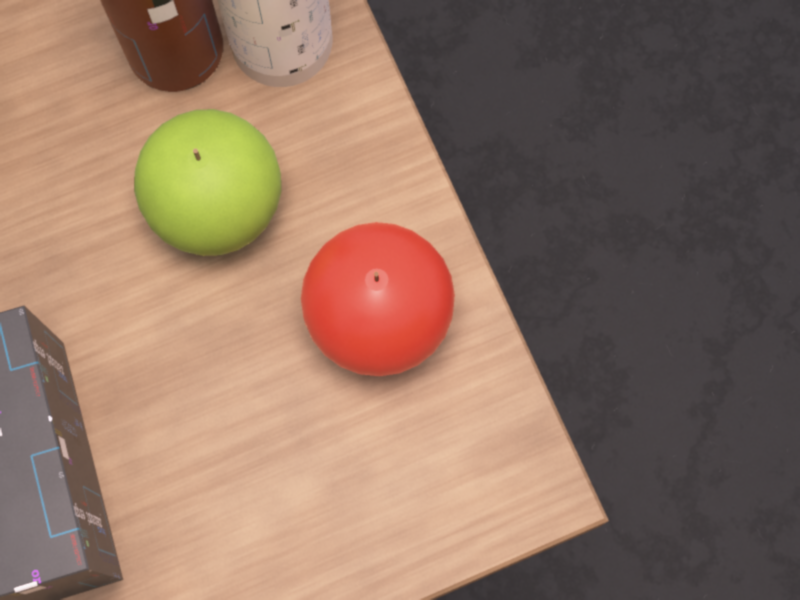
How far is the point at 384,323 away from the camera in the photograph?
2.076 feet

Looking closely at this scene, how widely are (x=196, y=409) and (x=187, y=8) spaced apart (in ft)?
0.66

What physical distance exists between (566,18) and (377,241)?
1.00 meters

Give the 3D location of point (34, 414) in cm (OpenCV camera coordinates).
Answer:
(-16.5, 5.2, 60.9)

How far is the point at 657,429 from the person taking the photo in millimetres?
1447

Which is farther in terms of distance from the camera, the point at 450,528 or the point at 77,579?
the point at 450,528

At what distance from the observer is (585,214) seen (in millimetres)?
1511

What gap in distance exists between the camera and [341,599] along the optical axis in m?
0.66

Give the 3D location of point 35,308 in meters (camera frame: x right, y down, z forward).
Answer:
(-0.190, 0.004, 0.702)

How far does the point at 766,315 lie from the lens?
58.28 inches

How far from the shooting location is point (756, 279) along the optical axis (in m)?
1.49

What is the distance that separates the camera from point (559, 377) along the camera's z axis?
4.798ft

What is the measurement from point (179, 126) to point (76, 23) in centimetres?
12.9

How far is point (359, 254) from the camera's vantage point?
0.64m

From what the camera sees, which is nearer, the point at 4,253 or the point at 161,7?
the point at 161,7

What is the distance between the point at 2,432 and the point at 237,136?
0.590ft

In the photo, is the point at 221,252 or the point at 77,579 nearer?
the point at 77,579

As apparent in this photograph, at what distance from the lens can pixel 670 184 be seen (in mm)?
1520

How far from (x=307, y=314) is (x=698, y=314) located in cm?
90.9

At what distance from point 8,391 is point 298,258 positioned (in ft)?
0.56

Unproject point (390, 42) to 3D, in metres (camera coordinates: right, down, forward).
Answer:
(-0.011, -0.300, 1.566)
